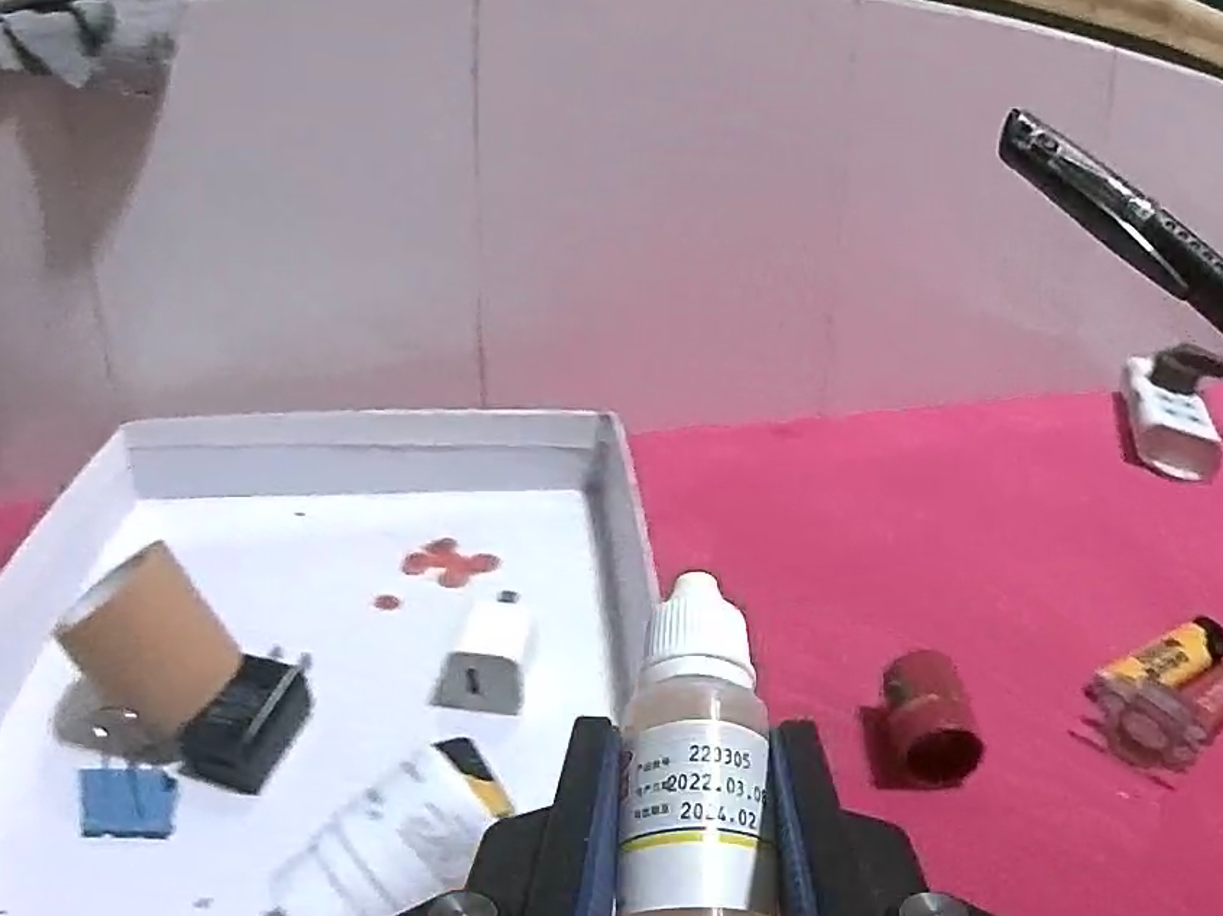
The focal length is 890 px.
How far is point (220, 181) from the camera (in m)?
0.351
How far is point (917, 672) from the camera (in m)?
0.292
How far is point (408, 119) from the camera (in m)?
0.369
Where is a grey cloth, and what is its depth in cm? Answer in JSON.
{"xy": [93, 26], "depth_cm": 28.1}
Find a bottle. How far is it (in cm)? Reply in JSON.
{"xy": [696, 867], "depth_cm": 9.8}
